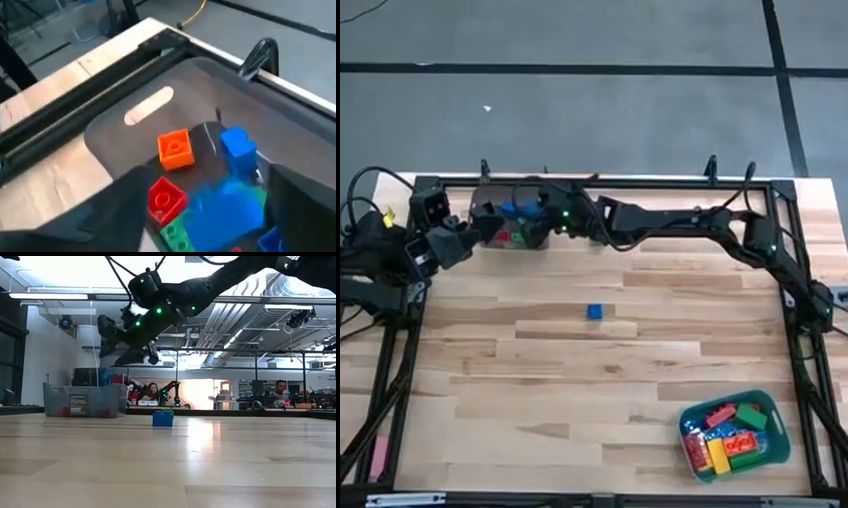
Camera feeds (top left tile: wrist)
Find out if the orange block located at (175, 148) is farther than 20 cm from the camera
yes
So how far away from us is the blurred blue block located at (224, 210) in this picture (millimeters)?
208 mm
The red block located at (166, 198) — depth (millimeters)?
238 mm
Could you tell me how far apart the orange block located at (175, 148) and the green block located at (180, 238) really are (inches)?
3.7 in
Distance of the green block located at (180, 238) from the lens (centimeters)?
20.4 cm
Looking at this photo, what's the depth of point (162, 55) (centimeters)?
41.5 cm
